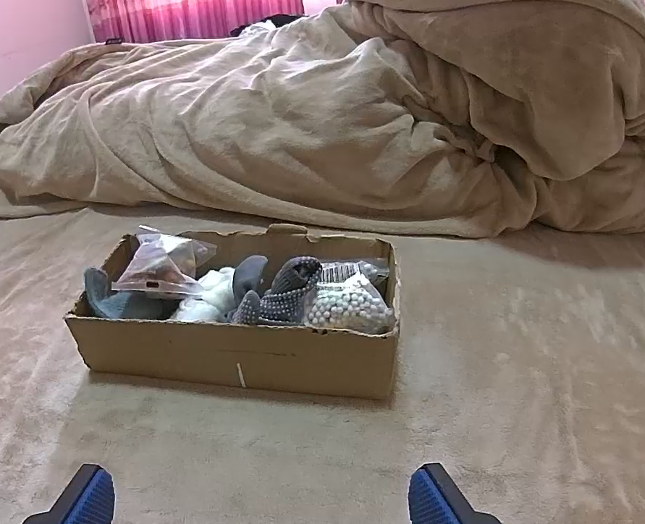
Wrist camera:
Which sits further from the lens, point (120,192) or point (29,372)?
Point (120,192).
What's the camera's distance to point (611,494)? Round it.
About 25 cm.
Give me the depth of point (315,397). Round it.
About 33 cm.
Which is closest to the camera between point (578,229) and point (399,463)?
Point (399,463).
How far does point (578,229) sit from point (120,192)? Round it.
About 66 cm.
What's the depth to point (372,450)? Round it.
About 29 cm.
